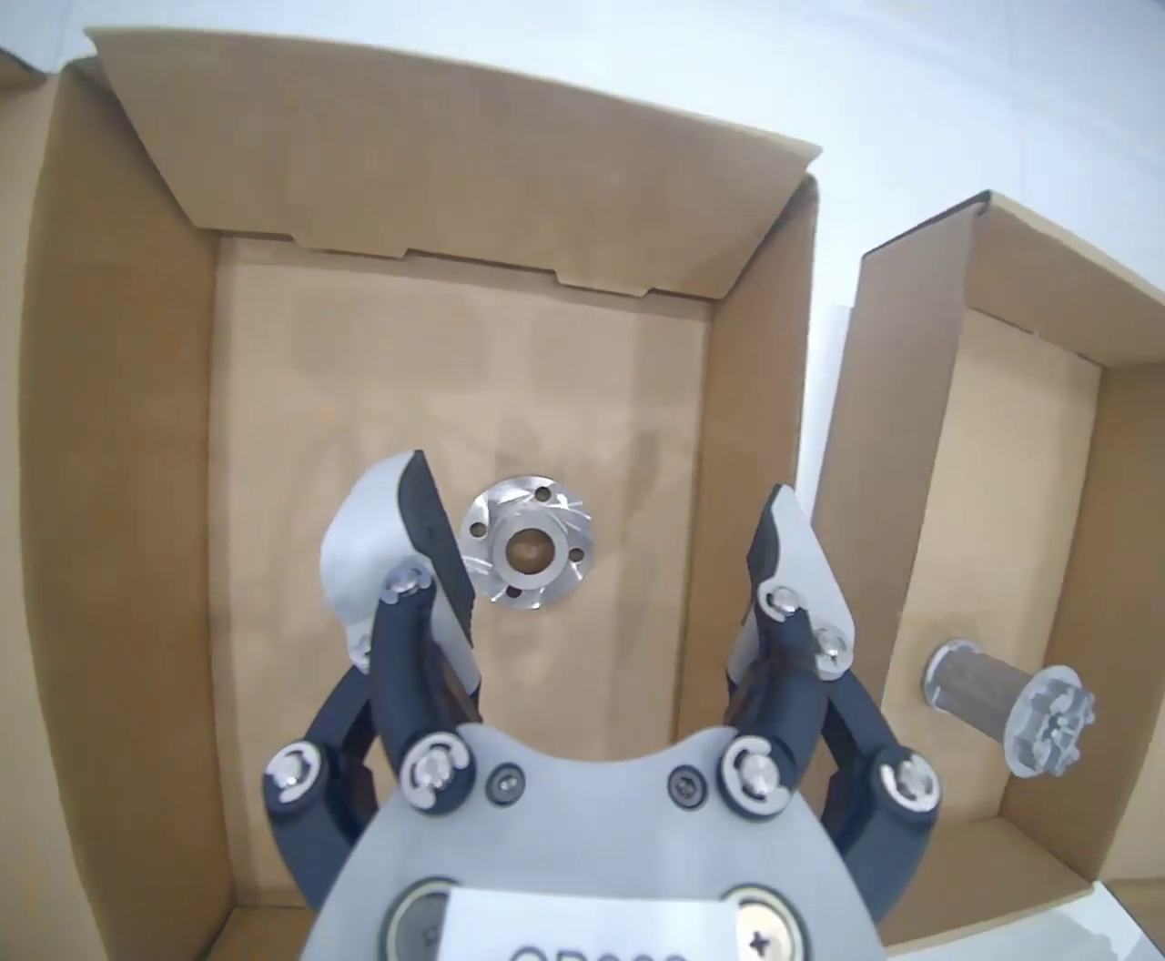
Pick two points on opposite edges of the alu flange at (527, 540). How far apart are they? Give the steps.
Actual size ≈ 5.7 cm
Edge pixels: (498, 482), (557, 599)
Size in the image = √((557 - 498)² + (599 - 482)²) = 131 px
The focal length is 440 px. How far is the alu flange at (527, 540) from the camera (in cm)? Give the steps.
Depth = focal length · actual size / size in the image = 440 · 5.7 / 131 = 19.1 cm
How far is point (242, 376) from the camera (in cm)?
16.8
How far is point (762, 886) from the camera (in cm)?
5.0
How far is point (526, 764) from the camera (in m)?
0.061
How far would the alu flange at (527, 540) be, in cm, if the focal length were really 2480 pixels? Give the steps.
Depth = focal length · actual size / size in the image = 2480 · 5.7 / 131 = 107.9 cm
